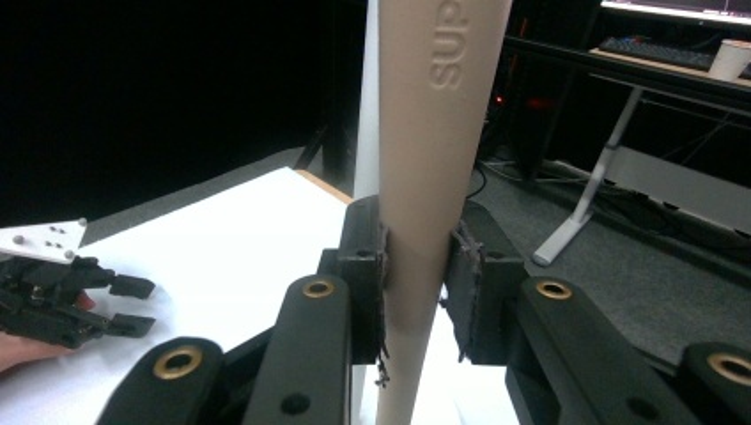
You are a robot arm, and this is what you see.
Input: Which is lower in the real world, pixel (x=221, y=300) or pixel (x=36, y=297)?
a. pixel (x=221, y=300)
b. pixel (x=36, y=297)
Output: a
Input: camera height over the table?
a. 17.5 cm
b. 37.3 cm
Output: b
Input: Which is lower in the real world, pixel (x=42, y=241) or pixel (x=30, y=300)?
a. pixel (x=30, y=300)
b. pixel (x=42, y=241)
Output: a
